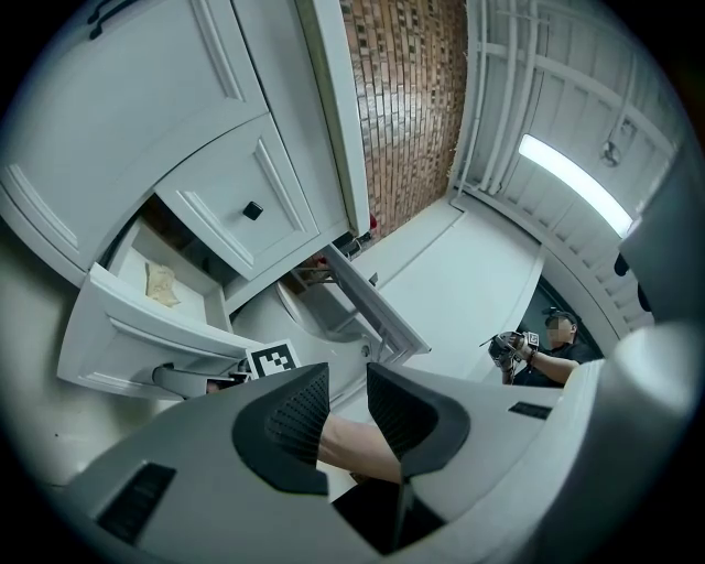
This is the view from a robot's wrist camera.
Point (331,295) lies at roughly 128.7 centimeters from the camera.
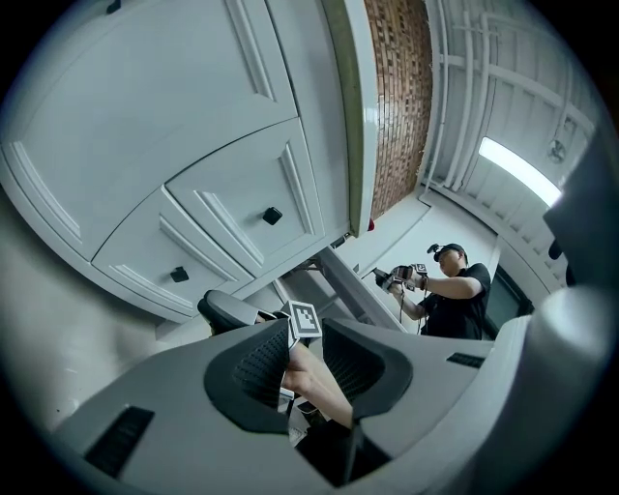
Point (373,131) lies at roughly 22.7 centimeters from the camera.
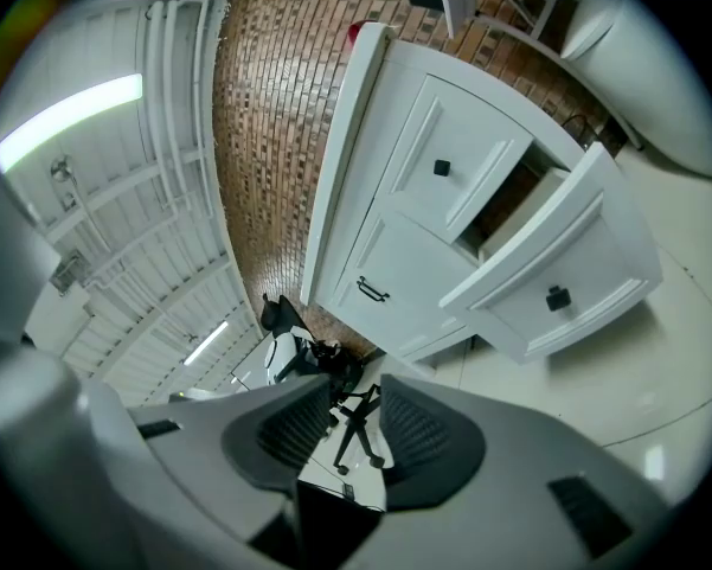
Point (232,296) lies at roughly 422.5 centimeters from the camera.
